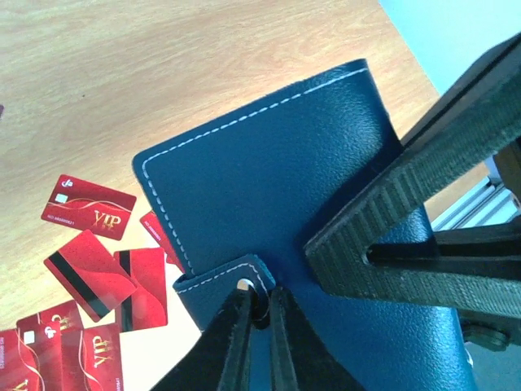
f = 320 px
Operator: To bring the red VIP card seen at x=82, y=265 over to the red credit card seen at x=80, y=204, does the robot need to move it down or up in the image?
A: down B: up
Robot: B
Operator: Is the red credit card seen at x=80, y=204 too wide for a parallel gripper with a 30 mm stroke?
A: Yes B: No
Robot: A
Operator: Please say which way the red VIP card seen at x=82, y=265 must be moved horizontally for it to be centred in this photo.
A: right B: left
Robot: A
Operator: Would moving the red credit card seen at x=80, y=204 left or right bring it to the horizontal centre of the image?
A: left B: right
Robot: B
